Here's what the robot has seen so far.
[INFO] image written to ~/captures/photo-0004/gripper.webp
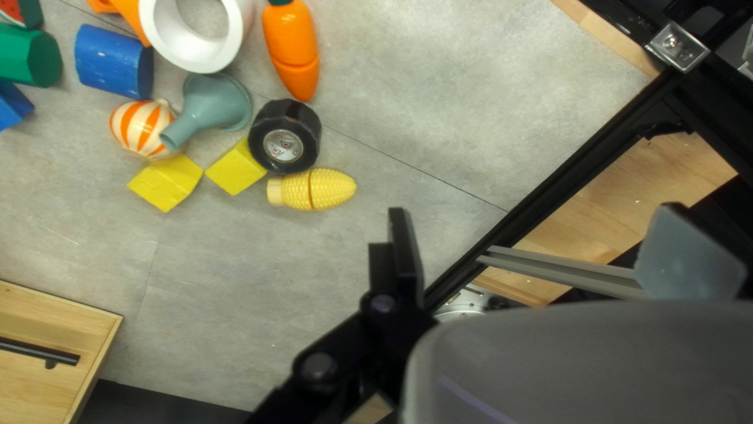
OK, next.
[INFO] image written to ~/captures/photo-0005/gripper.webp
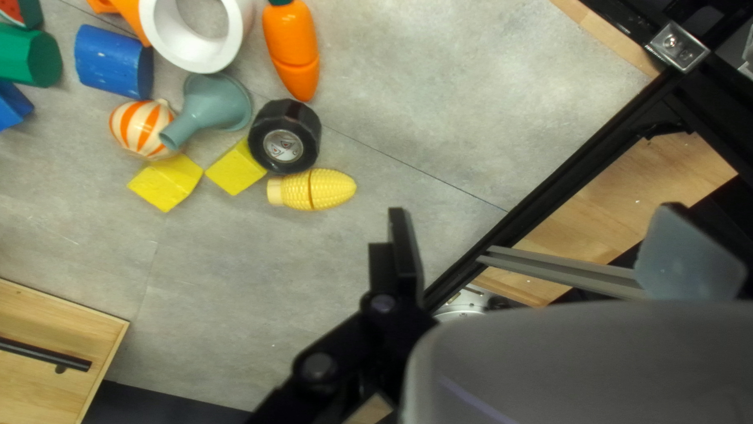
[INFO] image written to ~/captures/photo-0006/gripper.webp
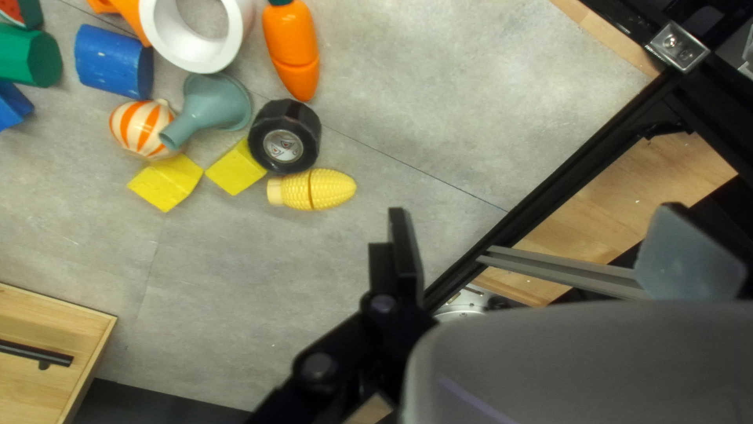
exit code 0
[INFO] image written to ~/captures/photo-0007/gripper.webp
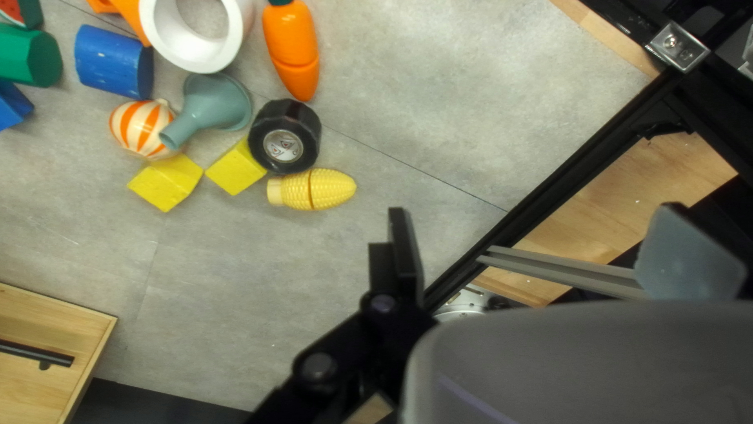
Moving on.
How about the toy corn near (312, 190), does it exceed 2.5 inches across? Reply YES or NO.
NO.
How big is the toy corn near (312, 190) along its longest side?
3.1 inches.
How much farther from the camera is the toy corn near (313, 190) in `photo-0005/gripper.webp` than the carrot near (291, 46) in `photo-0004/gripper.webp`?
3.1 inches.
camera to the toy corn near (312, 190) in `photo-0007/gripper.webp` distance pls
14.3 inches.
